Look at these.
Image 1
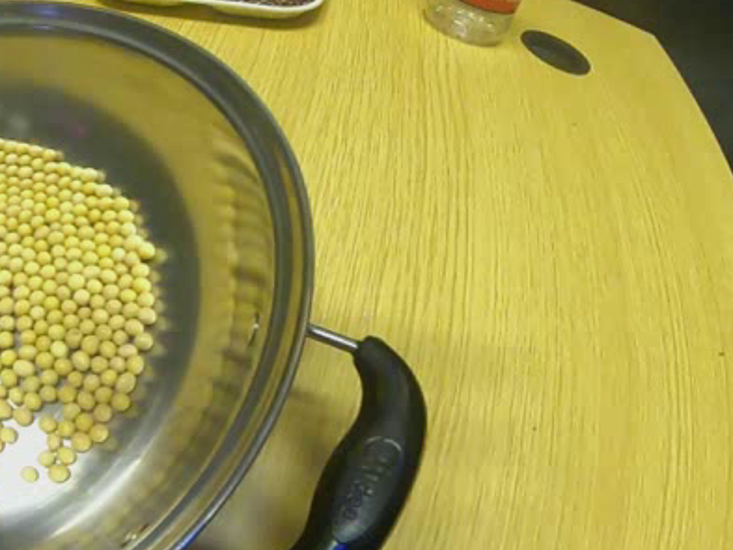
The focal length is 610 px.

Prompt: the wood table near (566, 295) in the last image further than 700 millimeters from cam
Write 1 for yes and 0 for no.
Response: 0

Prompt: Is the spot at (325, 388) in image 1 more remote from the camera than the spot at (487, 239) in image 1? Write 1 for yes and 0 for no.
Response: 0

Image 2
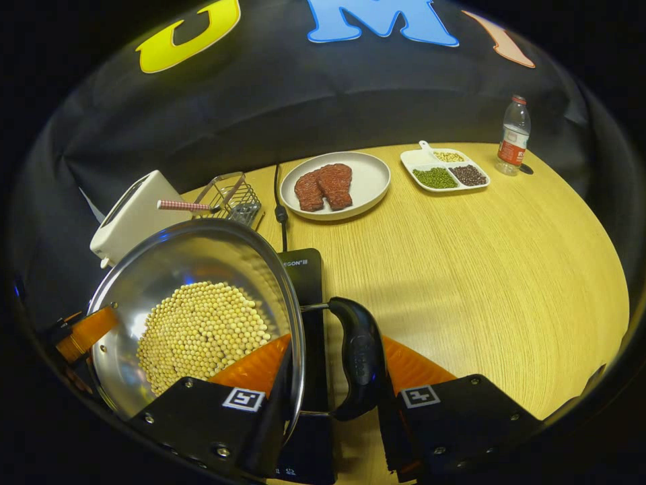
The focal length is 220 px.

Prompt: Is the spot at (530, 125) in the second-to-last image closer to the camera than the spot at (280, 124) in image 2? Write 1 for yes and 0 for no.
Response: 1

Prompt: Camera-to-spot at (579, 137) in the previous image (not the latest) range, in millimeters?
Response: 370

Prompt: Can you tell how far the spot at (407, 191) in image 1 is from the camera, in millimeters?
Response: 294

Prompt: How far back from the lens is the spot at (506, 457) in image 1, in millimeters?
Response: 223

